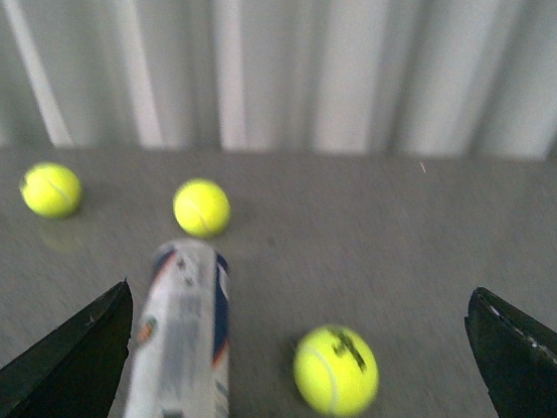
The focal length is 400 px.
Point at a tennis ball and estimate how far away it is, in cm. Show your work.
Location: (335, 365)
Endpoints: (303, 338), (368, 404)
Size in the image = sqrt((368 - 303)**2 + (404 - 338)**2) = 93 px
True size ~ 7.1 cm
Distance = focal length * true size / size in the image = 400 * 7.1 / 93 = 30.5 cm
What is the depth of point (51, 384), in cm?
6.9
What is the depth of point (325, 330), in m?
0.35
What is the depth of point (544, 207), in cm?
57.8
